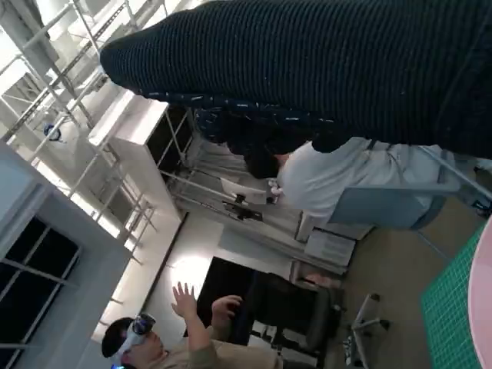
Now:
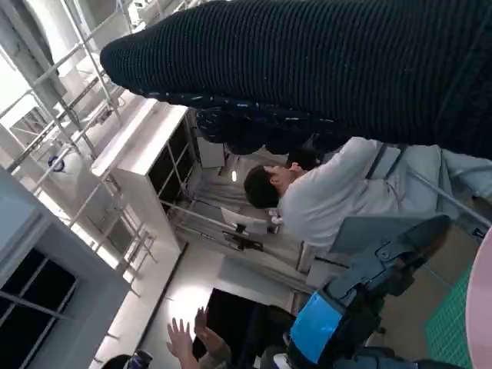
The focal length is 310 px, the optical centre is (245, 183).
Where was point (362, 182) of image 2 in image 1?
[364, 153]
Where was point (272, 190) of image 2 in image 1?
[272, 160]
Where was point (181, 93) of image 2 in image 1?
on the gripper
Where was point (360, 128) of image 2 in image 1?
on the gripper
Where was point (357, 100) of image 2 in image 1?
on the gripper
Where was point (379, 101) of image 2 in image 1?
on the gripper
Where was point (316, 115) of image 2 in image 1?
on the gripper
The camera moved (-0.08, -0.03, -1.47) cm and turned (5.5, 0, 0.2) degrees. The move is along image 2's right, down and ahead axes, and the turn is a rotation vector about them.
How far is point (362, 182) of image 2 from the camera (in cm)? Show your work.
Match in image 1: (364, 153)
Lens distortion: small
Without the rotation = (364, 153) rotated by (-5.5, 0, -0.2) degrees = (363, 182)
Parallax in x = 363 - 362 = 1 px, too small to triangulate
Estimated depth ~ 107.1 cm
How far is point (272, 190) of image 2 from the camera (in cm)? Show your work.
Match in image 1: (272, 160)
Lens distortion: small
Without the rotation = (272, 160) rotated by (-5.5, 0, -0.2) degrees = (272, 190)
Parallax in x = 272 - 272 = 0 px, too small to triangulate
Estimated depth ~ 122.5 cm
